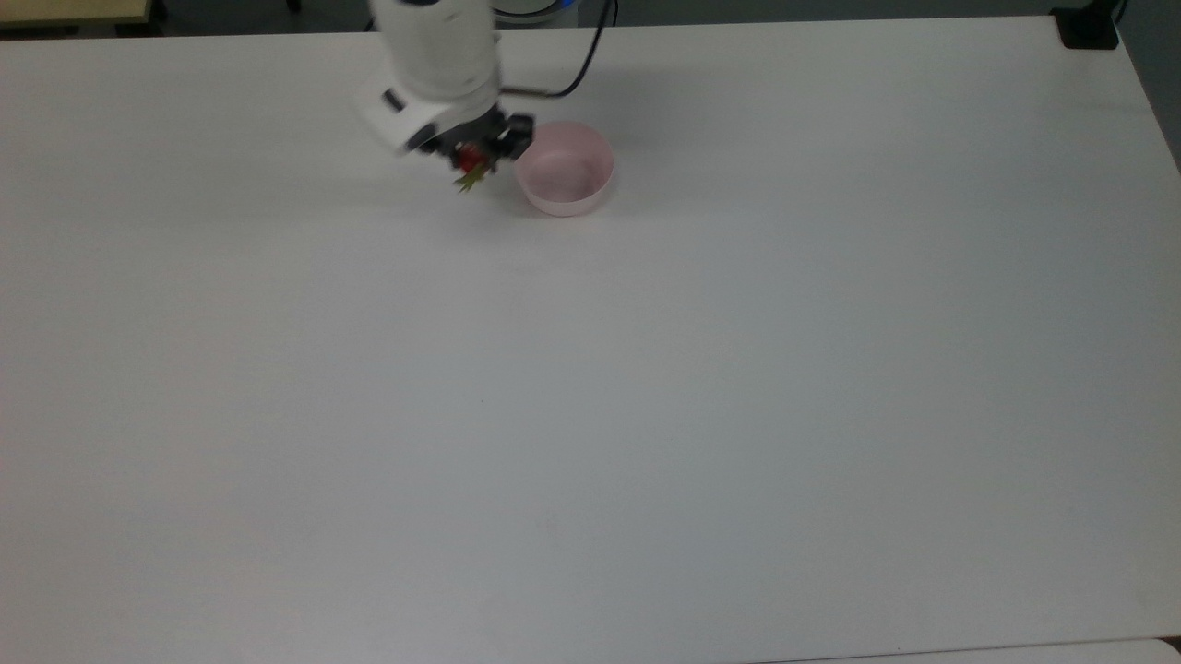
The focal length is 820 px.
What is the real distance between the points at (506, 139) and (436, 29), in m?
0.274
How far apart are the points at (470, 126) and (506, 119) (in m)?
0.069
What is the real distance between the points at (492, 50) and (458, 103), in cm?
5.2
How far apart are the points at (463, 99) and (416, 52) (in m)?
0.078
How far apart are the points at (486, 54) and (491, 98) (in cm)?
5.7
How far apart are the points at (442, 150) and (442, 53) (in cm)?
24.8
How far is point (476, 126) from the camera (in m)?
0.741
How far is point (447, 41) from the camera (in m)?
0.590
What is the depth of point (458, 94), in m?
0.667
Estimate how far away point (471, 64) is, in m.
0.639
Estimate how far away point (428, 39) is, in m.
0.584
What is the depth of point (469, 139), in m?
0.761
